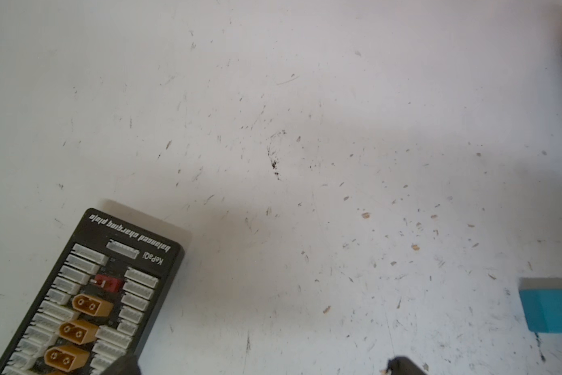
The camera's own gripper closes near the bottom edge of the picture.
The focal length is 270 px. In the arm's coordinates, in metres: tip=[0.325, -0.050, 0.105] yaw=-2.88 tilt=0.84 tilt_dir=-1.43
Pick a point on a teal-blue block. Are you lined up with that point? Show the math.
Teal-blue block: pixel (558, 309)
Where the gripper would land if lowered vertically: (245, 347)
Error right in the picture ≈ 0.232 m
Error up in the picture ≈ 0.022 m
Picture right, in the arm's axes = (cos(yaw), sin(yaw)) = (cos(-2.88), sin(-2.88)) = (-0.966, -0.259)
Picture up, in the arm's axes = (-sin(yaw), cos(yaw)) = (0.259, -0.966)
Move = error right × picture right + error up × picture up = 0.232 × (-0.966, -0.259) + 0.022 × (0.259, -0.966) = (-0.218, -0.081) m
Target = tip + move = (0.325, -0.050) + (-0.218, -0.081) = (0.107, -0.131) m
Distance to move = √((-0.218)² + (-0.081)²) = 0.233 m
Lined up (within 0.02 m)? 0.233 ≥ 0.02, so no
